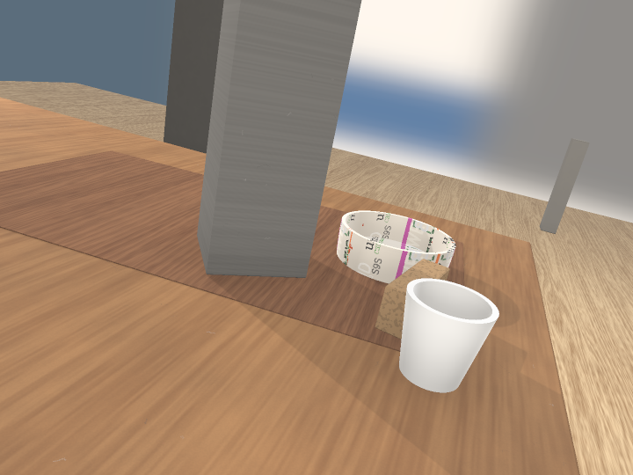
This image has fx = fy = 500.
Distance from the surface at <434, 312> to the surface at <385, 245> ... 0.134 metres
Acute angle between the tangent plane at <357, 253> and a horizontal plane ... 87°
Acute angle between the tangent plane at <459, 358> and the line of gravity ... 9°
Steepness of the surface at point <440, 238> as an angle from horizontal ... 87°
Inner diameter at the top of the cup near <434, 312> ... 0.041 metres
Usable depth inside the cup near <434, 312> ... 0.044 metres
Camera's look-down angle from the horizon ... 20°
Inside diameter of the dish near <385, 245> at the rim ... 0.090 metres
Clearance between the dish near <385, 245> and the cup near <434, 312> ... 0.087 metres
